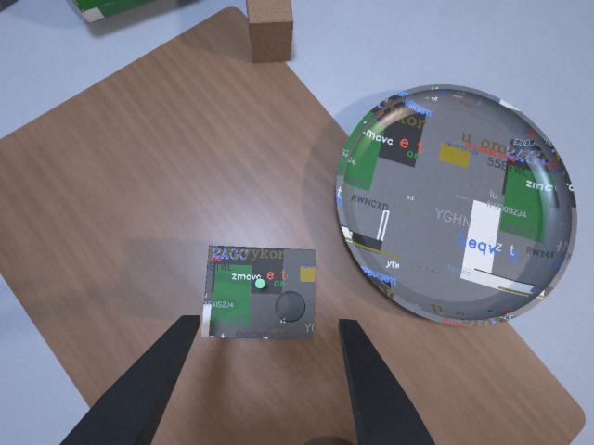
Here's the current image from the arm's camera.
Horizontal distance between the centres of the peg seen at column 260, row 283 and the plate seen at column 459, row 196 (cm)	16.4
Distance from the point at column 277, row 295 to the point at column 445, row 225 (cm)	15.1
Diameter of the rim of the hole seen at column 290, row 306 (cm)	1.8
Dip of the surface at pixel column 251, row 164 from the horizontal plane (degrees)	0
